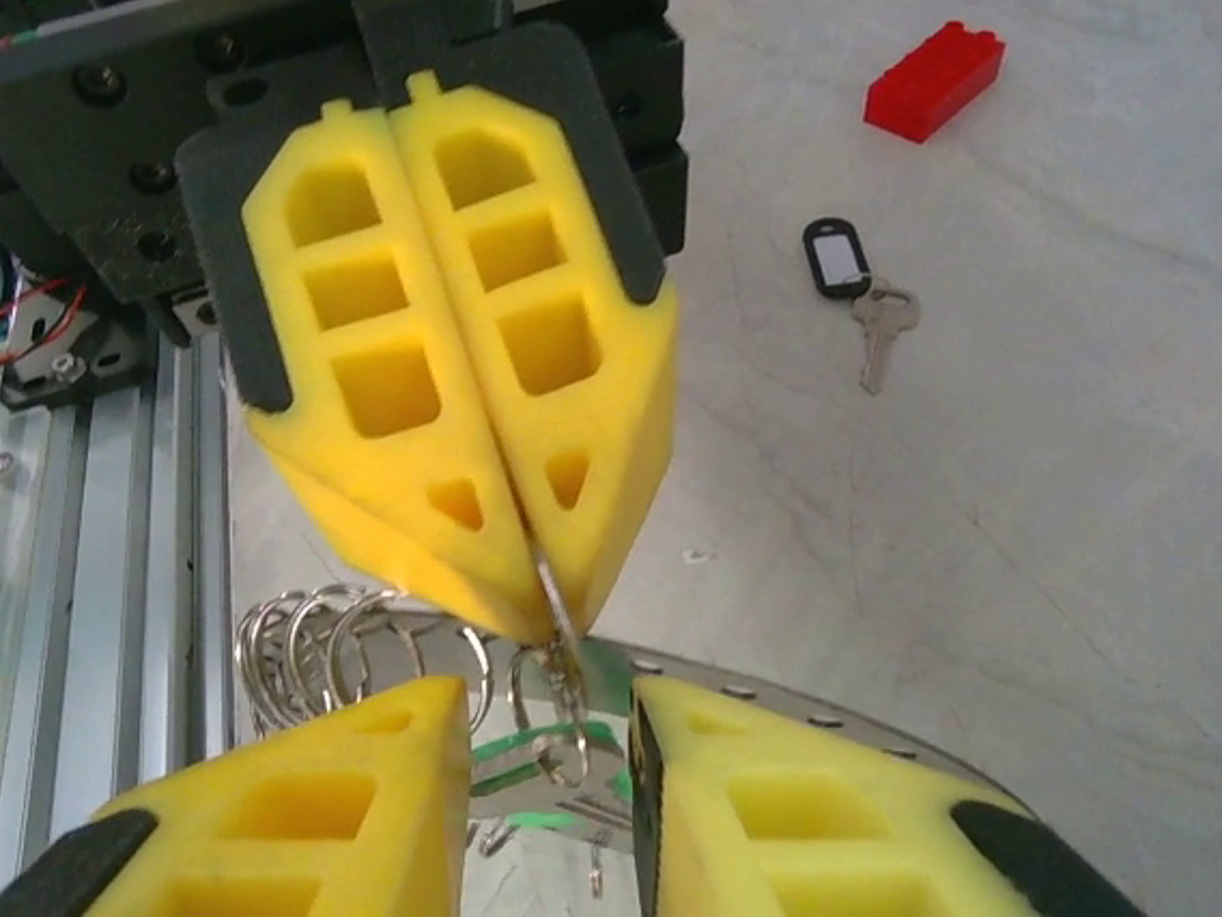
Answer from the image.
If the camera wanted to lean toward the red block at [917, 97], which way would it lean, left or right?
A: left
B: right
B
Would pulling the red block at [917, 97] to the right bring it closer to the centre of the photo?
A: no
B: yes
A
